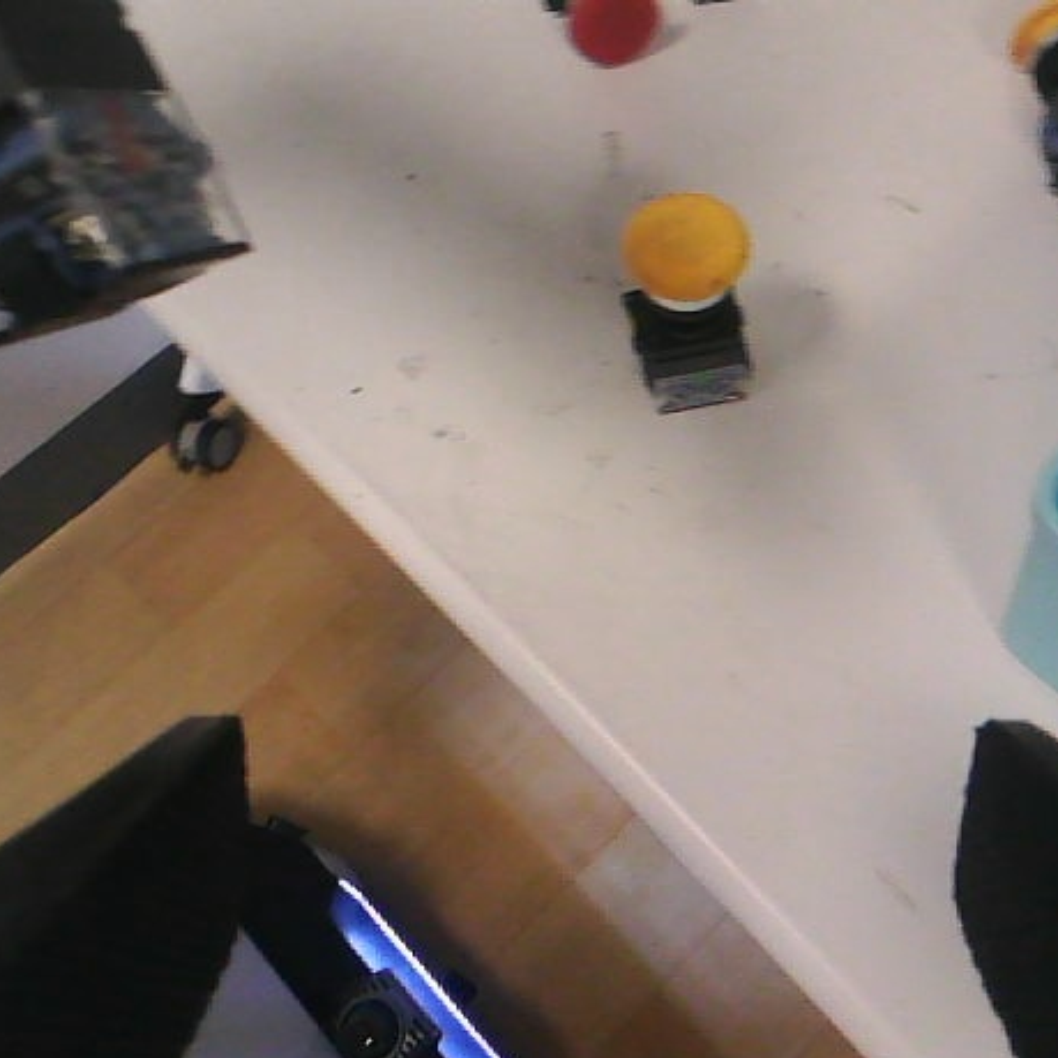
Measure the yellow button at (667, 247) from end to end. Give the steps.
Actual size ≈ 3.7 cm
Opposite edges: (623, 247), (747, 247)
Apparent size = 747 - 623 = 124 px
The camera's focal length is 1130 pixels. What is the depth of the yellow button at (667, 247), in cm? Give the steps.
Depth = focal length · actual size / apparent size = 1130 · 3.7 / 124 = 33.7 cm
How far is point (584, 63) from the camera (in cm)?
47.5
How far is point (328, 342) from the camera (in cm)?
43.6
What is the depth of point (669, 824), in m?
0.359
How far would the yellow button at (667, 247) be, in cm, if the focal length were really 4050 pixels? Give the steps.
Depth = focal length · actual size / apparent size = 4050 · 3.7 / 124 = 120.8 cm
